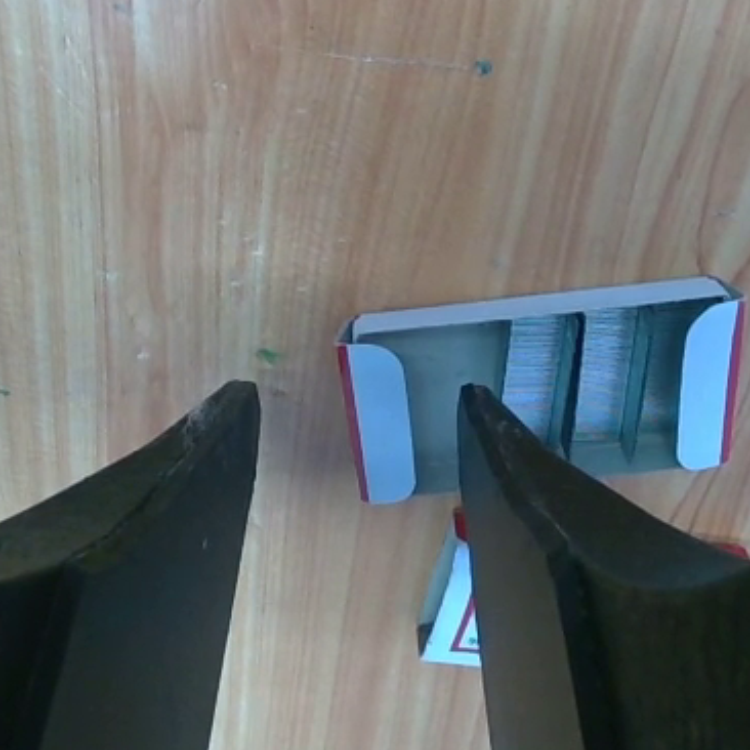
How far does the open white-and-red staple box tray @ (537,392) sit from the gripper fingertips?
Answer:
3 cm
